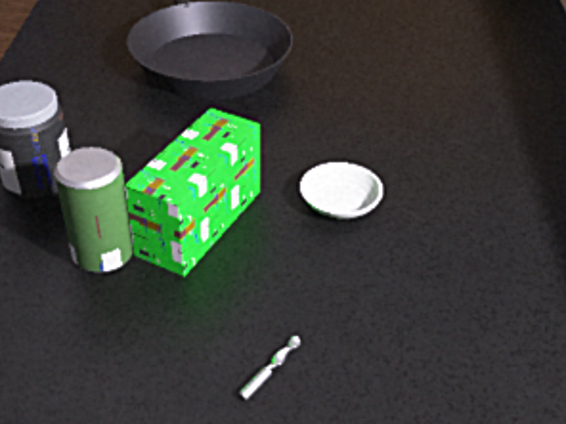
Input: What's the depth to the bowl seen at (341, 190)?
Output: 37.3 inches
Input: From this vantage point, how far off is the pan seen at (207, 44)?
Output: 47.7 inches
Input: Estimate, in the real 3D scene, the distance from the spot at (142, 35) to the jar seen at (25, 136).
Output: 14.5 inches
Input: Compute the depth of the spot at (46, 98) in camera coordinates.
Output: 34.7 inches
Input: Which one is less deep in the scene, the jar seen at (25, 136) or the spot at (276, 125)?
Output: the jar seen at (25, 136)
Input: Please determine how far apart the spot at (46, 98) and the spot at (276, 125) are.
Output: 12.2 inches
